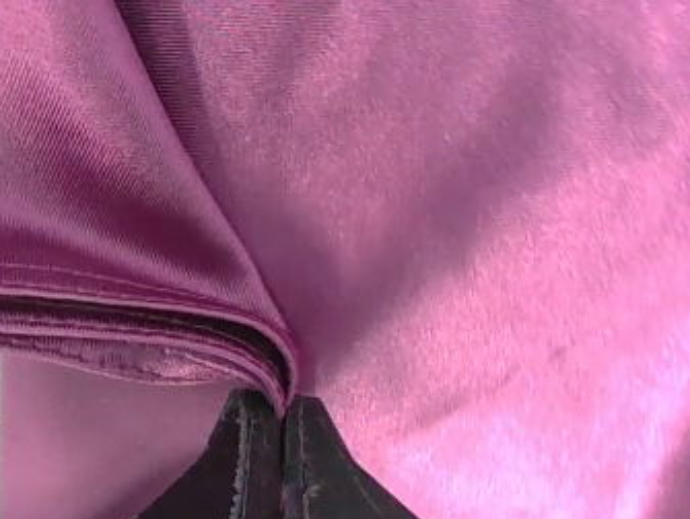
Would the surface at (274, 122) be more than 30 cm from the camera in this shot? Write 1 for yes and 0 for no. 0
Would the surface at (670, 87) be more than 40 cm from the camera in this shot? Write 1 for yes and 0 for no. 0
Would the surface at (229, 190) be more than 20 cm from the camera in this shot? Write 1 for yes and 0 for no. 0
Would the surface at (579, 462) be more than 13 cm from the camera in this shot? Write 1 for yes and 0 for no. 1
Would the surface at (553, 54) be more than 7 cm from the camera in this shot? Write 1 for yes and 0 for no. 1
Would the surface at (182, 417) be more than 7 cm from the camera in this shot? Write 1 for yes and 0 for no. 1
